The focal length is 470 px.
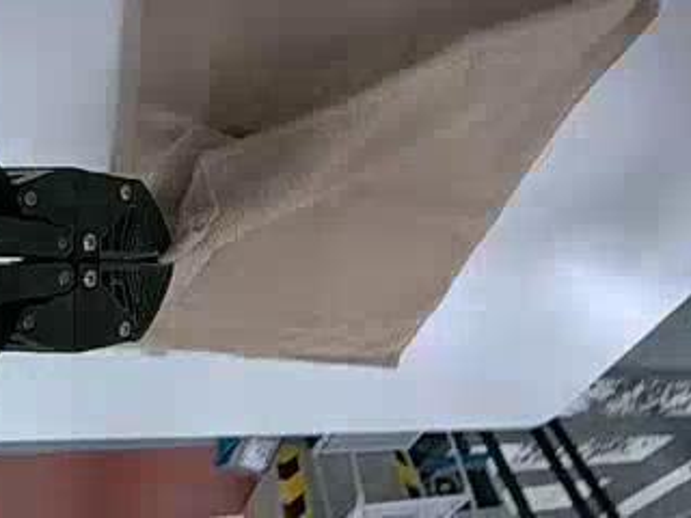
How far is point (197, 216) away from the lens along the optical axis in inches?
12.17

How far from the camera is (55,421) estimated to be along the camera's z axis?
48.3 cm

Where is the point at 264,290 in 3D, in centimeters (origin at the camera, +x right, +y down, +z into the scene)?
(-7.6, 2.9, 43.3)

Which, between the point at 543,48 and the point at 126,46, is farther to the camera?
the point at 543,48

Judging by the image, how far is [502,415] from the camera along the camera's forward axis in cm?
76.2

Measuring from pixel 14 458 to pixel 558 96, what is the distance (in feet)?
7.79

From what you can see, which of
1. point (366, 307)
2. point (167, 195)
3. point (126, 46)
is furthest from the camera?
point (366, 307)

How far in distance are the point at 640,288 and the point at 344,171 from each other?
0.47 metres

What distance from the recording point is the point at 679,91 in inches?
15.99

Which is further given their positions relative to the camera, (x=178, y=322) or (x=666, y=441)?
(x=666, y=441)

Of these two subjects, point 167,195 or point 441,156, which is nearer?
point 167,195

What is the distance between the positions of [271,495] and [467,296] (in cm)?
220.7

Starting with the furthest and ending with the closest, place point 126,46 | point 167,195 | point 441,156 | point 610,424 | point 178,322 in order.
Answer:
point 610,424 > point 178,322 > point 441,156 > point 167,195 > point 126,46

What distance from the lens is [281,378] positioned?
0.54 metres

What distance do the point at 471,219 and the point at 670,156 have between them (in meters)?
0.21

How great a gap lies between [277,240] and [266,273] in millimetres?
37

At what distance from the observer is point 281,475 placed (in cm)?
226.5

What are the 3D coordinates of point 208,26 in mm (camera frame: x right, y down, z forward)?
(-82, -139, 275)

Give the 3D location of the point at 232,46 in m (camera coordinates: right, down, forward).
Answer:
(-0.070, -0.131, 0.285)

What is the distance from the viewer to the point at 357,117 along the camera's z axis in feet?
1.06

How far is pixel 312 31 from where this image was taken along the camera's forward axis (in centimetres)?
29.1

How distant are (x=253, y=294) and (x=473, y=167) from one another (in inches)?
8.87

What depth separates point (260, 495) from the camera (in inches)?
98.92
